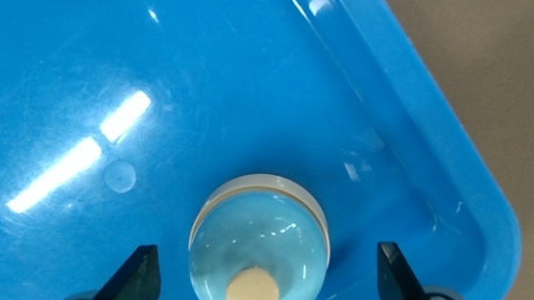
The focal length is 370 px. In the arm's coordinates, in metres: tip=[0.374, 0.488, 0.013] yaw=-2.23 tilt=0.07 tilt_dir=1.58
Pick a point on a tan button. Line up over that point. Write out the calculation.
Tan button: at (253, 295)
Where the gripper would land: (267, 250)
Offset right in the picture ≈ -0.003 m
Offset up in the picture ≈ -0.006 m
Picture right, in the arm's axes = (cos(yaw), sin(yaw)) = (cos(-2.23), sin(-2.23)) = (-0.612, -0.790)
Picture up, in the arm's axes = (-sin(yaw), cos(yaw)) = (0.790, -0.612)
Move = offset right × picture right + offset up × picture up = -0.003 × (-0.612, -0.790) + (-0.006) × (0.790, -0.612) = (-0.003, 0.006) m
Goal = tip + move = (0.374, 0.488) + (-0.003, 0.006) = (0.371, 0.494) m
Length of the move = √((-0.003)² + 0.006²) = 0.007 m
Lined up to begin with (within 0.02 m)? 0.007 < 0.02, so yes
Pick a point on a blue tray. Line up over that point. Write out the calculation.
Blue tray: at (416, 104)
Where the gripper would land: (267, 250)
Offset right in the picture ≈ 0.058 m
Offset up in the picture ≈ 0.067 m
Picture right, in the arm's axes = (cos(yaw), sin(yaw)) = (cos(-2.23), sin(-2.23)) = (-0.612, -0.790)
Picture up, in the arm's axes = (-sin(yaw), cos(yaw)) = (0.790, -0.612)
Move = offset right × picture right + offset up × picture up = 0.058 × (-0.612, -0.790) + 0.067 × (0.790, -0.612) = (0.017, -0.087) m
Goal = tip + move = (0.374, 0.488) + (0.017, -0.087) = (0.391, 0.401) m
Length of the move = √(0.017² + (-0.087)²) = 0.089 m
Lined up to begin with (within 0.02 m)? 0.089 ≥ 0.02, so no
